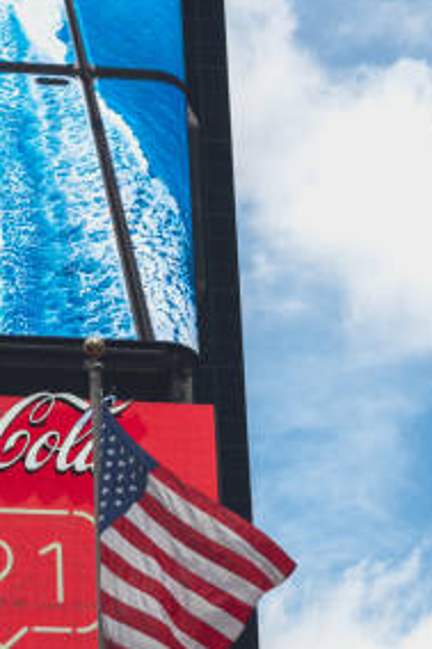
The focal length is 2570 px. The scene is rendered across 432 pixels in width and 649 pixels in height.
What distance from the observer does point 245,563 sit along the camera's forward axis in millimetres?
32231

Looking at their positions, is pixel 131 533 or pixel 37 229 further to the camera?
pixel 37 229

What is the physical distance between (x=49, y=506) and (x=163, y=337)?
6368 millimetres

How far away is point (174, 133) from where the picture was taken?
2904 inches

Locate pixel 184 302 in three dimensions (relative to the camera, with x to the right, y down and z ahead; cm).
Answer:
(-89, -60, 7132)

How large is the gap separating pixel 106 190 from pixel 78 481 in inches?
355

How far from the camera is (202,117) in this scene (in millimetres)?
77952

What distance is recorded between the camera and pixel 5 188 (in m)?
71.7

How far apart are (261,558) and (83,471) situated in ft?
116

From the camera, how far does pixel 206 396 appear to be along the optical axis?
73.4 m

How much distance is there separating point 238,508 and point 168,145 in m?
10.6

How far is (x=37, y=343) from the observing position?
69610 mm

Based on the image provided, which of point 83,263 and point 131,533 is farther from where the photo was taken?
point 83,263

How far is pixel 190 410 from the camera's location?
69.5m

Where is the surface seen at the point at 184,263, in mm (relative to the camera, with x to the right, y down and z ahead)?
(-894, -1688, 71881)

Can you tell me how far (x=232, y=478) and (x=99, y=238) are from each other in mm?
7820

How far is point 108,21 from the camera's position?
75259 millimetres

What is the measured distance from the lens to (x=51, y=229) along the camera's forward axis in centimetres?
7116

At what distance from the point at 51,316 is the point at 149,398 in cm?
399

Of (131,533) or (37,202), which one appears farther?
(37,202)

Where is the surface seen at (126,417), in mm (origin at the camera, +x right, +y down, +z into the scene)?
(-2383, 2472, 68579)
